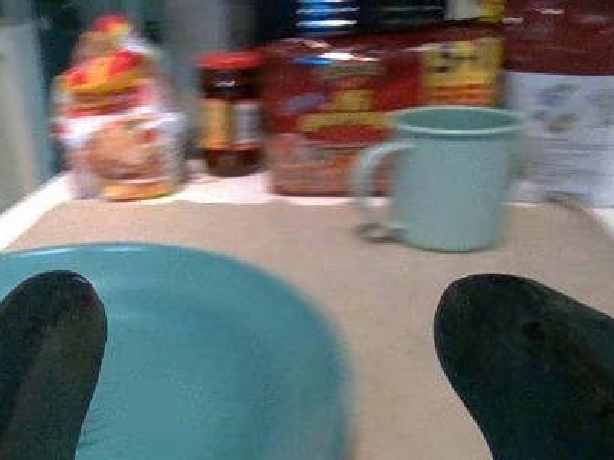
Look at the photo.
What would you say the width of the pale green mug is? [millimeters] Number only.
96
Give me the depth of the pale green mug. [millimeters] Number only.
377
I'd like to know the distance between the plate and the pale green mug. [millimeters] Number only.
212
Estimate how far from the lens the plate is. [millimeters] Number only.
258
